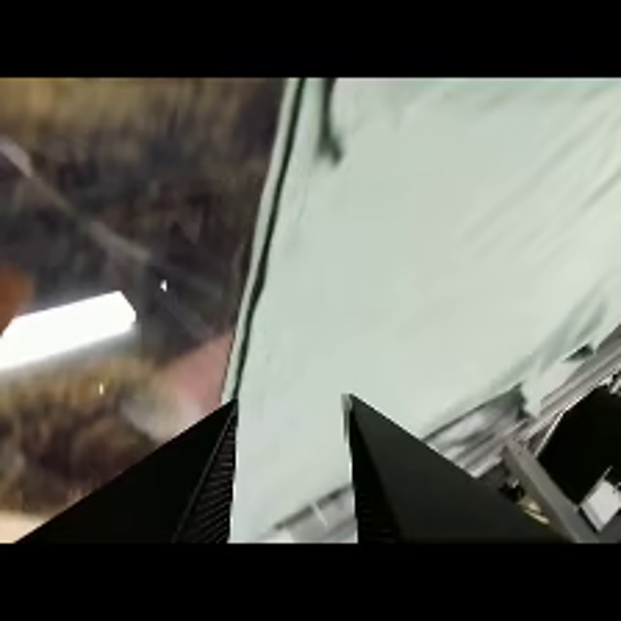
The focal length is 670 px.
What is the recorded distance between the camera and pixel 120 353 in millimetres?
233

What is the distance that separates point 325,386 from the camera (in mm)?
357

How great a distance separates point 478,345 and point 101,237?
13.48 inches

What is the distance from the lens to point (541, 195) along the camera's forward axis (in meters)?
0.383

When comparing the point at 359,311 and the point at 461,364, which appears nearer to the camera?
the point at 359,311

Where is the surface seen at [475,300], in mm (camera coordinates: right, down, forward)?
(118, -13, 420)

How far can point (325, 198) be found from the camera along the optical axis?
254 mm

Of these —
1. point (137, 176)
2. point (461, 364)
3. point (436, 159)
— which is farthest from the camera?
point (461, 364)

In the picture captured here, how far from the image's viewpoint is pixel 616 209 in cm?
48.9

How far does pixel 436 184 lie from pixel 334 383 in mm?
122

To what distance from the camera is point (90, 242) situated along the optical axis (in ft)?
0.637

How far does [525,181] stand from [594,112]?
0.053m

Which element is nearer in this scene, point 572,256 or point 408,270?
point 408,270

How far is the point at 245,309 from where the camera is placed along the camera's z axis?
0.867 ft

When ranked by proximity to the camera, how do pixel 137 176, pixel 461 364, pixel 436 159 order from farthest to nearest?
pixel 461 364
pixel 436 159
pixel 137 176

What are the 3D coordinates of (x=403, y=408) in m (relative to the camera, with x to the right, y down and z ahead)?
(0.078, 0.060, 0.457)

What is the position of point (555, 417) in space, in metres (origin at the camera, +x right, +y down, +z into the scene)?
(0.300, 0.108, 0.747)

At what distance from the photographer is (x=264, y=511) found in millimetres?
411

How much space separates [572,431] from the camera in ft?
2.559

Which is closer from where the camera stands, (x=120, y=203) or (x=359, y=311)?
(x=120, y=203)

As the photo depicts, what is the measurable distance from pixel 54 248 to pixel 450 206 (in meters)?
0.200

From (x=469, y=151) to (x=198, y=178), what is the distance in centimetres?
14.9

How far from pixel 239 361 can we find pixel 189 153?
0.112 meters
